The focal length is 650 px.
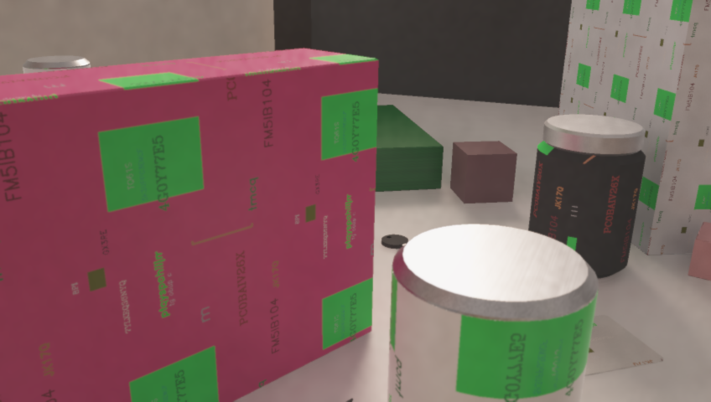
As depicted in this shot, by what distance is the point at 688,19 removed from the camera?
0.448 metres

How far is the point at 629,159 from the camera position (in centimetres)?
43.8

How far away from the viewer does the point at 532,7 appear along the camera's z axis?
1.027 meters

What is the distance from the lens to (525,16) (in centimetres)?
103.6

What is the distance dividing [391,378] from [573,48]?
0.484 metres

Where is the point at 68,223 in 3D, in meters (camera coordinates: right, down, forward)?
(-0.109, 0.008, 0.246)

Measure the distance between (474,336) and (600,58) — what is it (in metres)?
0.443

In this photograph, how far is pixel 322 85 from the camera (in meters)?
0.317

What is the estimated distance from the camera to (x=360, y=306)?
382 mm

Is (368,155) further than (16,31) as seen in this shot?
No

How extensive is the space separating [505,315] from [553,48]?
0.919 metres

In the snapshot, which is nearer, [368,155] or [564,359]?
[564,359]

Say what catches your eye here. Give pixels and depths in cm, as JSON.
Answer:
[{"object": "cube", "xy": [483, 172], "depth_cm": 60.8}, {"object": "jar", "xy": [589, 187], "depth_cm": 44.0}]

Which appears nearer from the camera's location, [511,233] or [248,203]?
[511,233]

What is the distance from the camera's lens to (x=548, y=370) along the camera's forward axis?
0.699 ft

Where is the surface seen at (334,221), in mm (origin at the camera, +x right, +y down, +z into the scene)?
(-11, 11, 348)

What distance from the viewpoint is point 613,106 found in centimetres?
55.5

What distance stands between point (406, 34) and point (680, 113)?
0.698 metres
